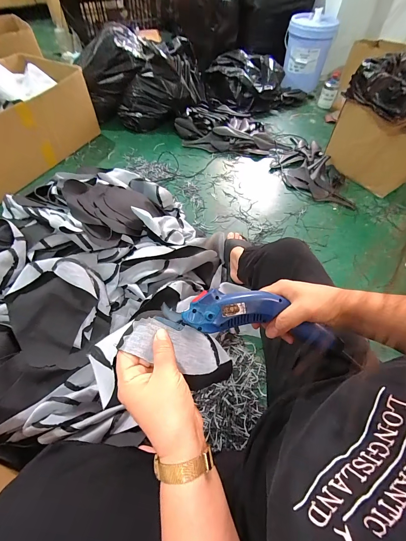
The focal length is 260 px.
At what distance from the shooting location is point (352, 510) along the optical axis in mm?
178

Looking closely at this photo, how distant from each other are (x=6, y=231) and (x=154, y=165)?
0.796 meters

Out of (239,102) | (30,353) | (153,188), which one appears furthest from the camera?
(239,102)

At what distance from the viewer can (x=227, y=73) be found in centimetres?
154.9

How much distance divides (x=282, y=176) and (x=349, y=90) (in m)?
0.407

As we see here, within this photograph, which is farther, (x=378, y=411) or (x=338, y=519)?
(x=378, y=411)

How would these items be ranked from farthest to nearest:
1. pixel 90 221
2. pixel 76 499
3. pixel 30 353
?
pixel 90 221, pixel 30 353, pixel 76 499

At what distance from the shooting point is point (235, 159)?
4.457 ft

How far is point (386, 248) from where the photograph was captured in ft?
3.439

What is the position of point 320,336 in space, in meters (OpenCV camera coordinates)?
(0.159, 0.090, 0.356)

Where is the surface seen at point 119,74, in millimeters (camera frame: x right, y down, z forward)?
(-424, -995, 1334)

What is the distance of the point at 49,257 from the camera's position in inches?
28.10

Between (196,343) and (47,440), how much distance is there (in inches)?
19.80

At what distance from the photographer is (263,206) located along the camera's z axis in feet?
3.849

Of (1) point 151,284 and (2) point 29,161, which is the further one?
(2) point 29,161

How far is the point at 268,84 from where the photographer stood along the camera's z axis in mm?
1538

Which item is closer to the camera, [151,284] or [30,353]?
[30,353]

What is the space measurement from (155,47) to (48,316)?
4.237ft

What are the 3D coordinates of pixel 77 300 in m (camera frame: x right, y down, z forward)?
(-0.328, 0.078, 0.691)

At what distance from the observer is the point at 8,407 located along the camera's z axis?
1.928ft

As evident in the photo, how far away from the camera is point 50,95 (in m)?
1.093

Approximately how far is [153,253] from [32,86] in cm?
99.4

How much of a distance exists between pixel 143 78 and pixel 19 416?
150.7 centimetres
